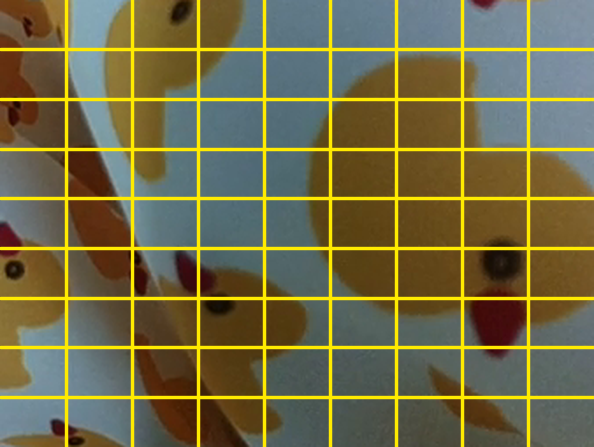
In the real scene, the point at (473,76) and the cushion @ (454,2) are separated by 1.1 cm, point to point.
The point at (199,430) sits 8.3 cm from the camera.
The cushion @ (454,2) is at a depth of 7.4 cm.
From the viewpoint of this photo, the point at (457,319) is 6.9 cm away.
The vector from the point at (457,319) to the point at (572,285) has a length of 1.4 cm.
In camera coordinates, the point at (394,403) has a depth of 7.3 cm.
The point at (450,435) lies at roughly 7.3 cm from the camera.
